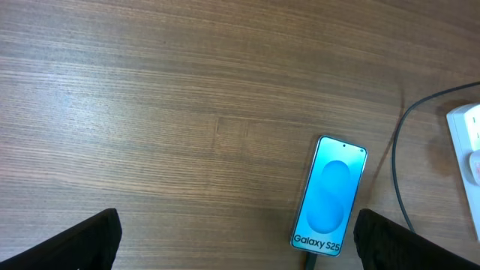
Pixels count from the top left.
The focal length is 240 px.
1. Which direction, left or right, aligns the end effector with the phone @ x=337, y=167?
right
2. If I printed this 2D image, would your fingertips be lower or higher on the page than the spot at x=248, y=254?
higher
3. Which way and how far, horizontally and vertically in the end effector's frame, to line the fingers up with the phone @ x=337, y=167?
right 125 millimetres, down 101 millimetres
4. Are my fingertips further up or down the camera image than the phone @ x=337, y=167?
down
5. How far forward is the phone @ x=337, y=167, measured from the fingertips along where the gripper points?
191 millimetres
